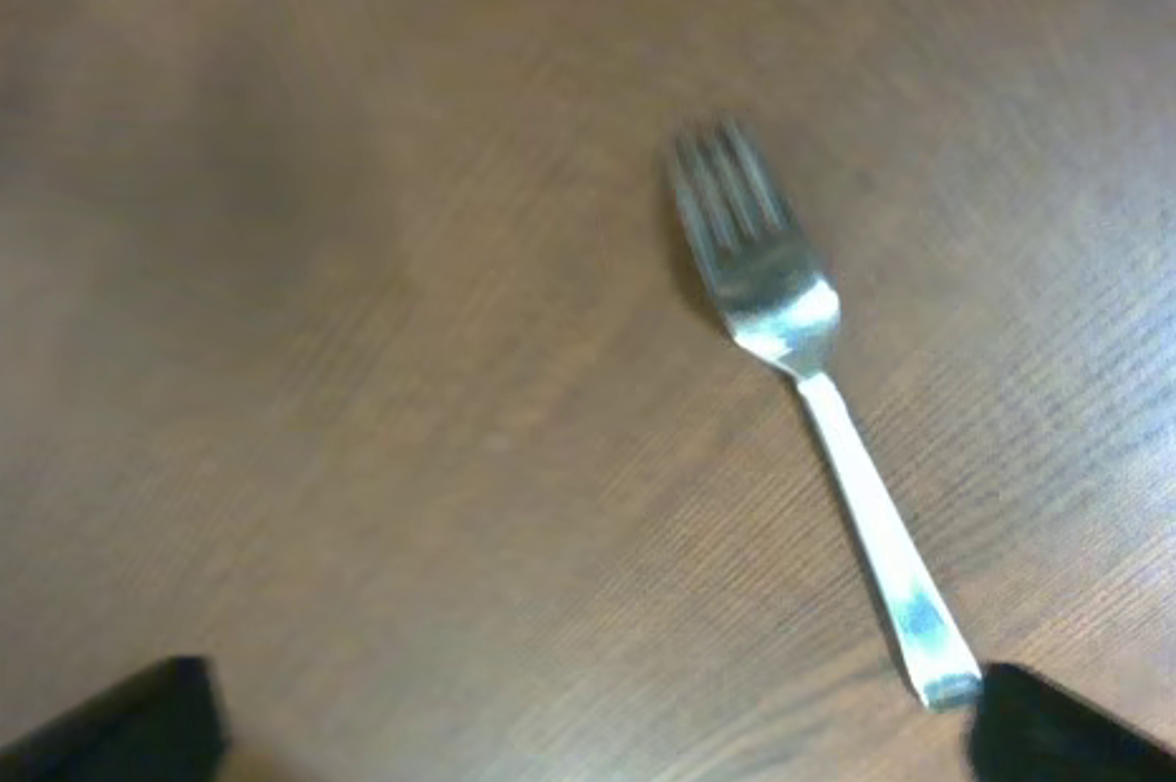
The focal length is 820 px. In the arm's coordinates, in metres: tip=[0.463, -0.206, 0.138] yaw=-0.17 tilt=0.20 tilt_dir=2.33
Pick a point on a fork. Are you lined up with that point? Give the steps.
Fork: at (773, 291)
Spot straight below the gripper: (674, 369)
Gap right in the picture ~ 0.025 m
Gap up in the picture ~ 0.024 m
Picture right, in the arm's axes = (cos(yaw), sin(yaw)) = (cos(-0.17), sin(-0.17)) = (0.986, -0.169)
Picture up, in the arm's axes = (-sin(yaw), cos(yaw)) = (0.169, 0.986)
Move = gap right * picture right + gap up * picture up = 0.025 * (0.986, -0.169) + 0.024 * (0.169, 0.986) = (0.029, 0.019) m
New position = tip + move = (0.463, -0.206) + (0.029, 0.019) = (0.492, -0.187) m
Length of the move = sqrt(0.029**2 + 0.019**2) = 0.035 m
Lined up (within 0.02 m)? 0.035 >= 0.02, so no
